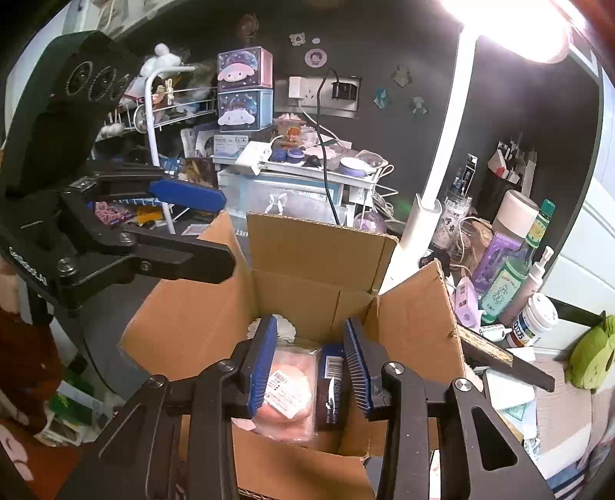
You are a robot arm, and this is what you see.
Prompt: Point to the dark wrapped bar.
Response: x=331, y=381

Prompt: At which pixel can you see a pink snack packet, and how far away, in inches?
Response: x=285, y=389, 8 inches

